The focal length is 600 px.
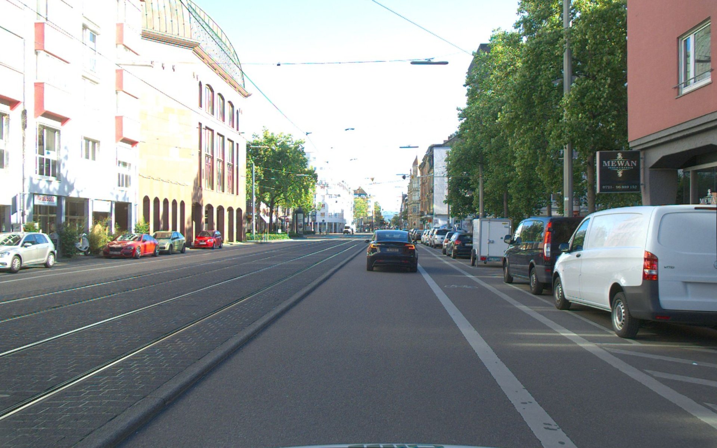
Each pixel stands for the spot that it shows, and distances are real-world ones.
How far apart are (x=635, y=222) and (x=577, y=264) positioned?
232 cm

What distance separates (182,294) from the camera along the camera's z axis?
13.6 m

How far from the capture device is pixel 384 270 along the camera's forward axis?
22700 millimetres

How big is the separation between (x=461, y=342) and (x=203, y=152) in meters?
48.8

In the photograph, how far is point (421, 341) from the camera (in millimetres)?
8415

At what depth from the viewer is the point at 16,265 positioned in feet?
74.7

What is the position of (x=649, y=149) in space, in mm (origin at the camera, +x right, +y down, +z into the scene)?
(8854, -2103, 18707)

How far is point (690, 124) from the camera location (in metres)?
15.7

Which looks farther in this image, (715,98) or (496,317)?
(715,98)

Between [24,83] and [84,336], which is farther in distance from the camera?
[24,83]

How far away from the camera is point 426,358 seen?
7300 mm

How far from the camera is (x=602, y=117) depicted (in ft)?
83.3

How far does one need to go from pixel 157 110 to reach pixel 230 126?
15921 millimetres

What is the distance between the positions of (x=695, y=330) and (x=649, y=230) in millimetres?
2626

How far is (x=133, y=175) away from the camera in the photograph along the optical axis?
3918 centimetres

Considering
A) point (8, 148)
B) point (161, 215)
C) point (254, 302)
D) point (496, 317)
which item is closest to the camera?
point (496, 317)

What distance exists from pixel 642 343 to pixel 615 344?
43cm

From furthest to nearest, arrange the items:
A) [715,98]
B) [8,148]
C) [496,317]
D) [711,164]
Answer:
[8,148]
[711,164]
[715,98]
[496,317]

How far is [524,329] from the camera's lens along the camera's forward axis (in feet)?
31.7

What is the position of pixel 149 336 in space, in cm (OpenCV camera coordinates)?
(-296, 152, 830)

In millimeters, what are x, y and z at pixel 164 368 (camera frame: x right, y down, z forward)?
(-2056, 1452, 6189)

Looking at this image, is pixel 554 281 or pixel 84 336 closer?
pixel 84 336

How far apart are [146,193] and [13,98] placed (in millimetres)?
15718
